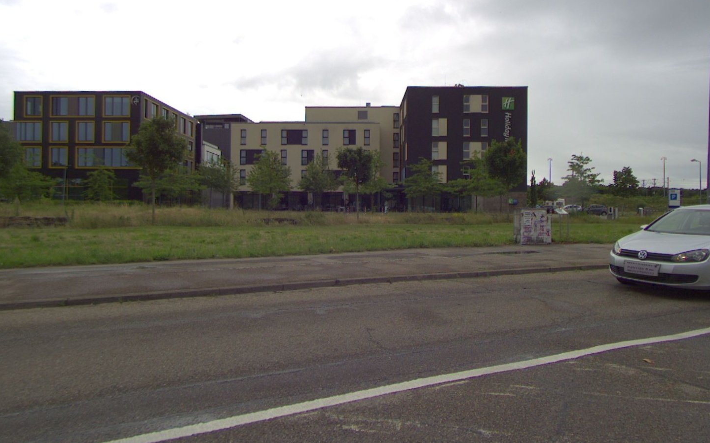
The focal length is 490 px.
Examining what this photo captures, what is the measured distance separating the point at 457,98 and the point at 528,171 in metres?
15.6

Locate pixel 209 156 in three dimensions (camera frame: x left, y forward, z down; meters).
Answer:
(18.25, 59.82, -7.80)

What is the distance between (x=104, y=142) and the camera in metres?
65.0

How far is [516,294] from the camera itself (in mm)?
7244

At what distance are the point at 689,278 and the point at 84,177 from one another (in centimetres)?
6376

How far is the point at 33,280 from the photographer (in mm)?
7134

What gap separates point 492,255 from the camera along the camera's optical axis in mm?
10840

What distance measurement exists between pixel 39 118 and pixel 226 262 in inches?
2781

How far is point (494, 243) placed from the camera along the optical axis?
13.9m

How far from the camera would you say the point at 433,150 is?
212 ft

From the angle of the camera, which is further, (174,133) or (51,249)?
(174,133)

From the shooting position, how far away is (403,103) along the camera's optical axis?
64.6 m

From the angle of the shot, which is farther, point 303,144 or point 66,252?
point 303,144

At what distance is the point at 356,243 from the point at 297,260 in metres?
3.50

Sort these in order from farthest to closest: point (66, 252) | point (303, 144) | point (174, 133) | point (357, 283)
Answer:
point (303, 144) → point (174, 133) → point (66, 252) → point (357, 283)

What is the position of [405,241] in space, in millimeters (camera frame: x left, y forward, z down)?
(-1403, 13789, 525)

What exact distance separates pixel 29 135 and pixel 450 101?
57664 mm

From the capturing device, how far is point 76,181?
65015mm

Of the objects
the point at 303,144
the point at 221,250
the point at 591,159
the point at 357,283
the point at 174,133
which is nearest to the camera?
the point at 357,283

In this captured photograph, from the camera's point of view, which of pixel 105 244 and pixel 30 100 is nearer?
pixel 105 244

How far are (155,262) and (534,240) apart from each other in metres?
10.6

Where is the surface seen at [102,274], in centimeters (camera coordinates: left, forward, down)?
(405, 765, 82)

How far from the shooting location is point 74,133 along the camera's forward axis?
2552 inches
